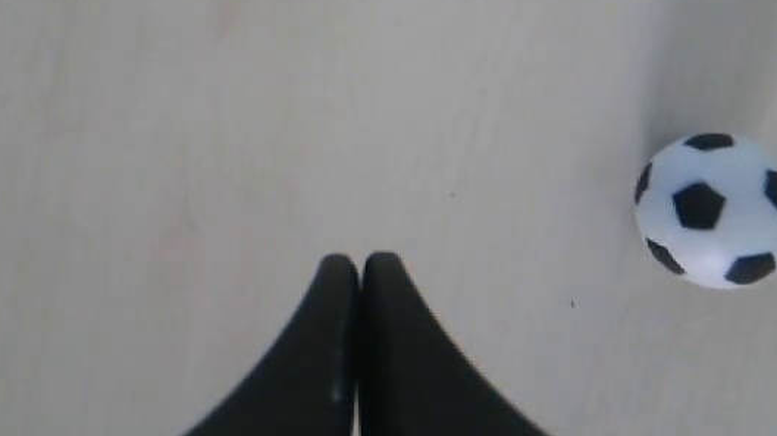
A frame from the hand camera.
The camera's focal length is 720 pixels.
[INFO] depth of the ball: 6.1 inches
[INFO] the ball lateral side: right
